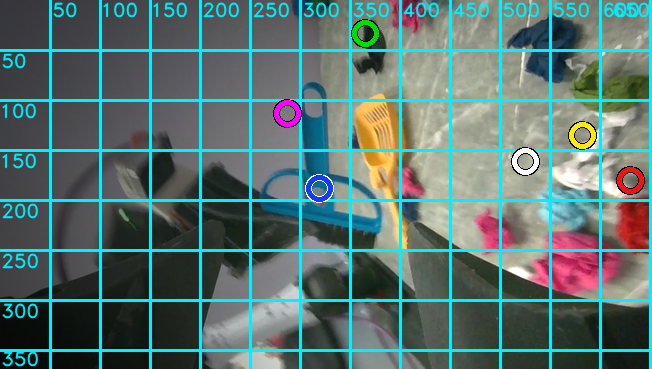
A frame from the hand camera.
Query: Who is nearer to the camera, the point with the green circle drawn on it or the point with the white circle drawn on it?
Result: the point with the white circle drawn on it
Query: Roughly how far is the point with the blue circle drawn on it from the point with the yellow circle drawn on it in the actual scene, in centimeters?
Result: 22.5cm
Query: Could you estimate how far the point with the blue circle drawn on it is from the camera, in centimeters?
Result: 27.3cm
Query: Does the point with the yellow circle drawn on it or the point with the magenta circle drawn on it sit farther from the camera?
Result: the point with the magenta circle drawn on it
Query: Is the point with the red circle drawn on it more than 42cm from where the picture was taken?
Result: no
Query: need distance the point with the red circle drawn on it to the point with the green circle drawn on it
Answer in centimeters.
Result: 40.9cm
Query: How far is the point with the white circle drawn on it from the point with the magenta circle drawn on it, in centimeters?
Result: 56.7cm
